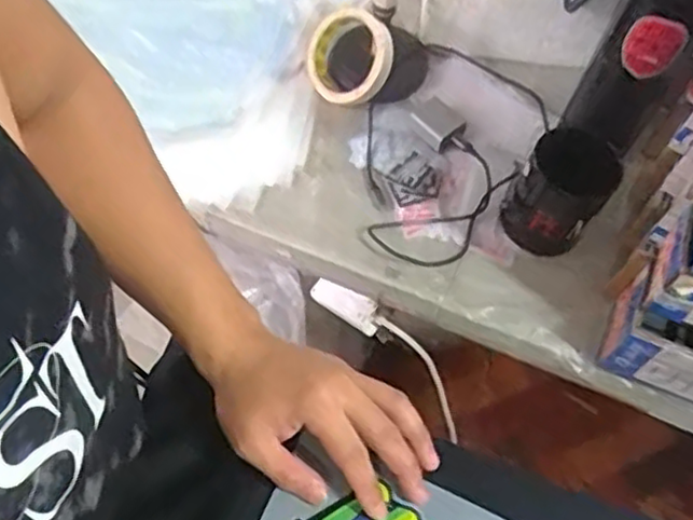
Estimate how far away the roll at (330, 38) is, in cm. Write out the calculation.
Endpoints: (349, 6), (349, 108)
True size ≈ 10.8 cm
Apparent size = 108 - 6 = 102 px
Focal length ≈ 730 px
Depth = focal length × true size / apparent size = 730 × 10.8 / 102 = 77.3 cm
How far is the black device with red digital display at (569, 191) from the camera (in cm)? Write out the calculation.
Endpoints: (594, 136), (524, 251)
True size ≈ 12.7 cm
Apparent size = √((594 - 524)² + (251 - 136)²) = 135 px
Depth = focal length × true size / apparent size = 730 × 12.7 / 135 = 68.7 cm
